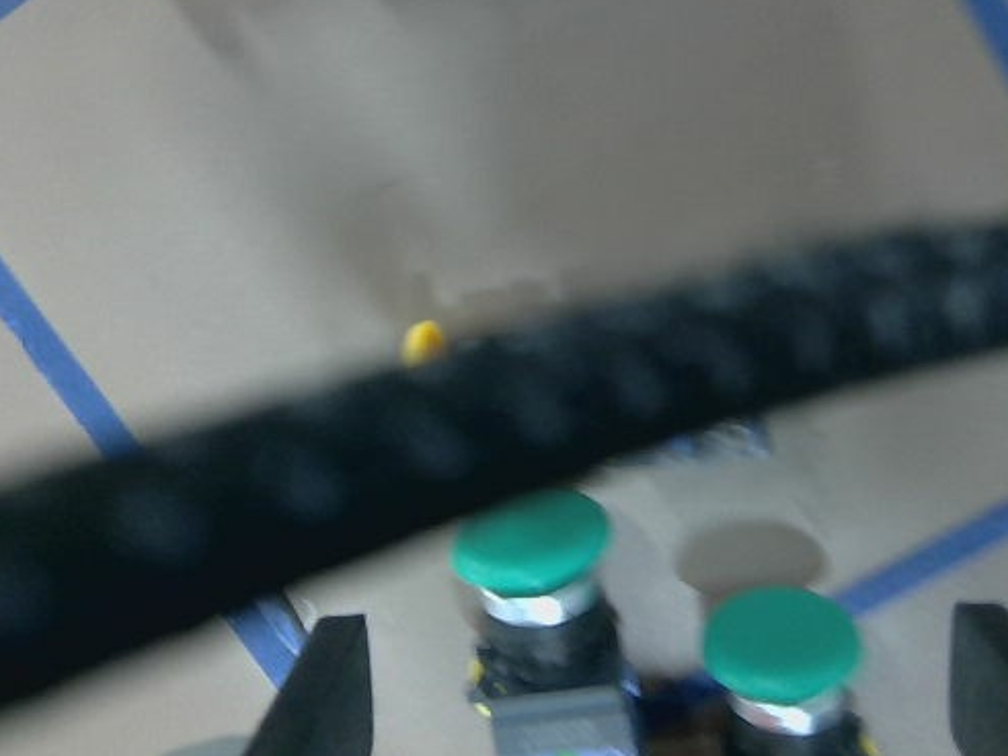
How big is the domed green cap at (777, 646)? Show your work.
Physical span ≈ 4.0 cm
Edges: (705, 646), (861, 646)
Span in the image = 861 - 705 = 156 px
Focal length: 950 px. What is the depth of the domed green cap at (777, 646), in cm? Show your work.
Depth = focal length · physical span / span in the image = 950 · 4.0 / 156 = 24.4 cm
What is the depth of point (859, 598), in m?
0.27
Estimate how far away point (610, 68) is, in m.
0.24
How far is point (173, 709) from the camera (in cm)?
27.4
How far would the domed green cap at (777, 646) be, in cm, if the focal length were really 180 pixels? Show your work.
Depth = focal length · physical span / span in the image = 180 · 4.0 / 156 = 4.6 cm
